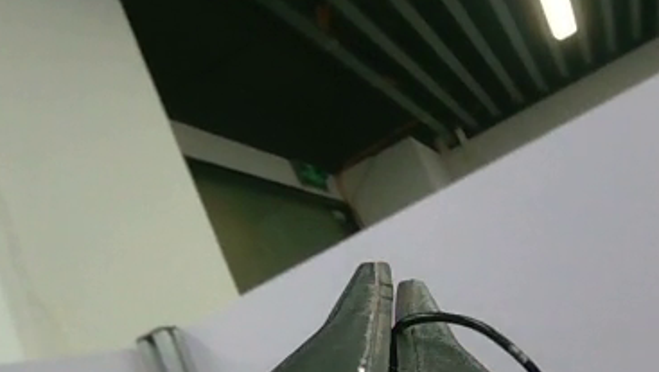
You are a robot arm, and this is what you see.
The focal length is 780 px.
* **3D dist pixel (297, 164) to pixel (500, 0) (meters):** 1.22
* **pixel (193, 69) to pixel (24, 304) straight line (meters):** 1.74
* **nearest to cam (pixel (24, 304)|pixel (329, 54)):** pixel (24, 304)
* **closer: pixel (388, 247) or pixel (193, 69):** pixel (388, 247)
* **pixel (388, 247) ↔ pixel (631, 214) distance (meters):** 0.21
* **depth at pixel (297, 164) (meters):** 3.64
* **pixel (631, 214) z distance from camera (meters):** 0.63
* **pixel (500, 0) z-depth (meters):** 2.95
